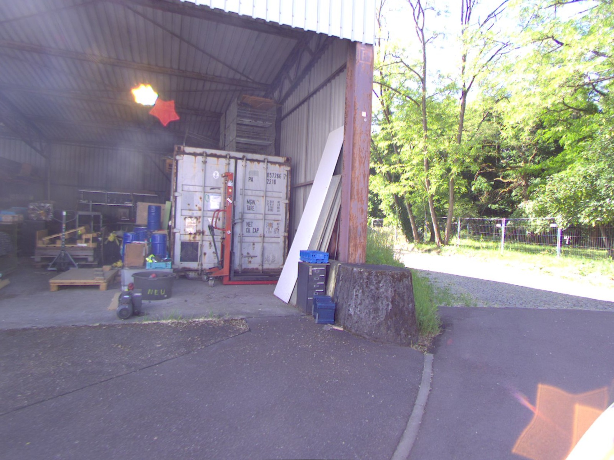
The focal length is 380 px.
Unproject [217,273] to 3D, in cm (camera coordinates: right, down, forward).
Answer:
(-168, 79, 712)

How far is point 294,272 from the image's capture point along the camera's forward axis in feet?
20.3

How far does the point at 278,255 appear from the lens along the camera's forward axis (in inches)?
330

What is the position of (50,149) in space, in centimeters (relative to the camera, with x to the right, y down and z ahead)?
(-1109, -335, 1647)

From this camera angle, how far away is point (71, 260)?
314 inches

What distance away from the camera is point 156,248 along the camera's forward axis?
23.2ft

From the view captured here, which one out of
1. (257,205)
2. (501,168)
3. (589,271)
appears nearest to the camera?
(257,205)

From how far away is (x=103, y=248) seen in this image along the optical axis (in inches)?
346

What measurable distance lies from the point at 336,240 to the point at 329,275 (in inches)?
33.5

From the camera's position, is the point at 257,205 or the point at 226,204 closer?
the point at 226,204

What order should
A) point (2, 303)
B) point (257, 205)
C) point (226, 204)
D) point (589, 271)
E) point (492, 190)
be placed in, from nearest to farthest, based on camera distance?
point (2, 303) → point (226, 204) → point (257, 205) → point (589, 271) → point (492, 190)

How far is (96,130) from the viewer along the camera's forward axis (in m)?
15.4

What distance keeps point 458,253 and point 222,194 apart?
16470 mm

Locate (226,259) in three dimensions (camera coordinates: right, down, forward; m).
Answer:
(-1.54, 0.54, 7.24)

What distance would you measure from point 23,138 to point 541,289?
1685cm

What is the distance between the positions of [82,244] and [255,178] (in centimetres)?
409

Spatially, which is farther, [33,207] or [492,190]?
[492,190]

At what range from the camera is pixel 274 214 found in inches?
329

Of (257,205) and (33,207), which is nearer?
(257,205)

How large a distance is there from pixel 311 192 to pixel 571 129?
1814 cm

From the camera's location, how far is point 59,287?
612 cm

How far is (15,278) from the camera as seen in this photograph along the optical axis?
22.6ft

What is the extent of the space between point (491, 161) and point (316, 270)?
47.6 meters
